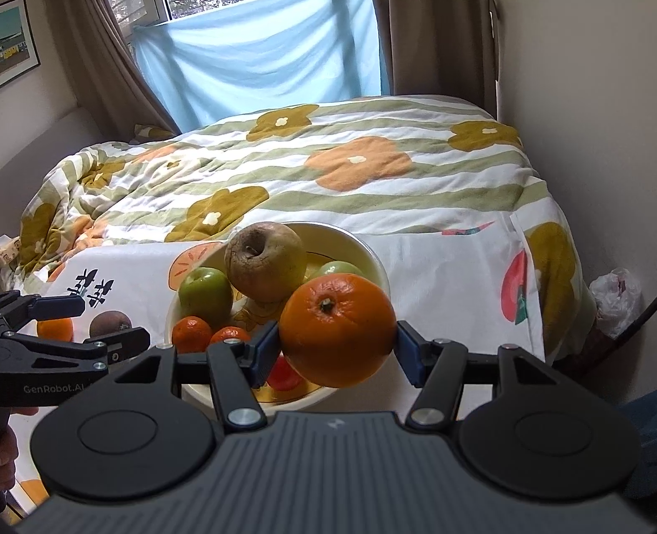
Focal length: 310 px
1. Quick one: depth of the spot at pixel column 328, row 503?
3.7 cm
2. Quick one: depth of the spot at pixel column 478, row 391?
19.7 cm
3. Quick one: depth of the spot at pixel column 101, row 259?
41.8 cm
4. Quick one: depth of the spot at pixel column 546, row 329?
42.6 cm
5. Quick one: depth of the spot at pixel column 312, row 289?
13.2 cm
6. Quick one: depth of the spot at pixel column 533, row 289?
20.9 cm
